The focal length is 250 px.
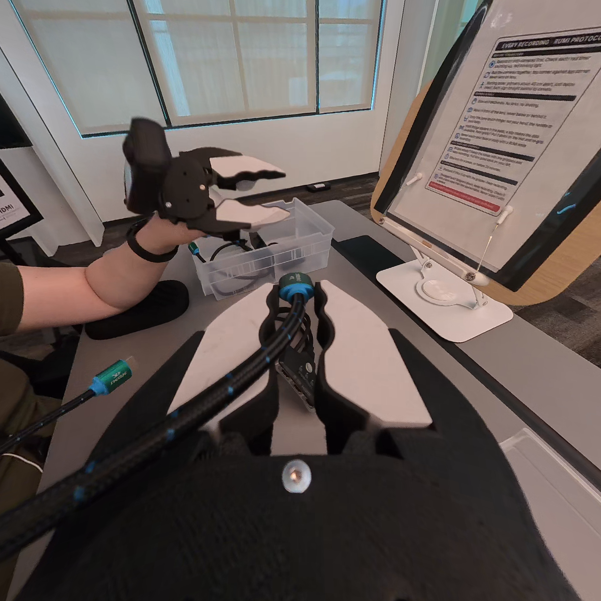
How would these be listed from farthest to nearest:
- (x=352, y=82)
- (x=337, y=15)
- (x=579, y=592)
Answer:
(x=352, y=82)
(x=337, y=15)
(x=579, y=592)

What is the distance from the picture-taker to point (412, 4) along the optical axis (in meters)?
2.409

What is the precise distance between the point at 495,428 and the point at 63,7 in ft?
10.590

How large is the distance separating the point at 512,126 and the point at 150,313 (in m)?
0.622

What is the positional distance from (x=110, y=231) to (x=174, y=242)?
2.782 meters

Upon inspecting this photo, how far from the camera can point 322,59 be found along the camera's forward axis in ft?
8.302

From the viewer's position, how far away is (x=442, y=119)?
38.1 cm

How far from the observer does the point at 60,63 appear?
187.6 centimetres

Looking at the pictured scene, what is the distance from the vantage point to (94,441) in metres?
0.333

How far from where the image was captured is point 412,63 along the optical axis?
2601mm

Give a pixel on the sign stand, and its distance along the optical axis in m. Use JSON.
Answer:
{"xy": [455, 302], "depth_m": 0.490}

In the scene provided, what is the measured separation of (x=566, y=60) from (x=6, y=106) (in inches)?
63.25

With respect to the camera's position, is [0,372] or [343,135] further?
[343,135]

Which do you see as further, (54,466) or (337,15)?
(337,15)

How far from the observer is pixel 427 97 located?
40.3 cm

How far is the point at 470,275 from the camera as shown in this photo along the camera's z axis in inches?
13.39

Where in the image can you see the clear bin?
(312, 240)

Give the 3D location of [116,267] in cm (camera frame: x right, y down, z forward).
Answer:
(-30.9, -5.6, 42.4)

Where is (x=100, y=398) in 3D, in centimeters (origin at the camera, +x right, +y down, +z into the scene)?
(-30.0, 14.7, 37.8)
